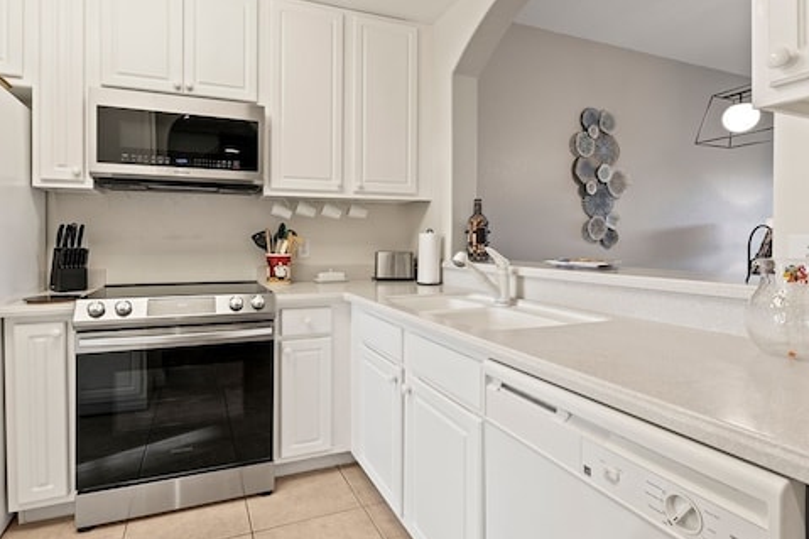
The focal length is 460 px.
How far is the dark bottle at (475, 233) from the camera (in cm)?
244.3
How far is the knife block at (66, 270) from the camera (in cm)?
212.9
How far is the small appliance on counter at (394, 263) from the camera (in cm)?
274.4
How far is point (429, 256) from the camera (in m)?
2.537
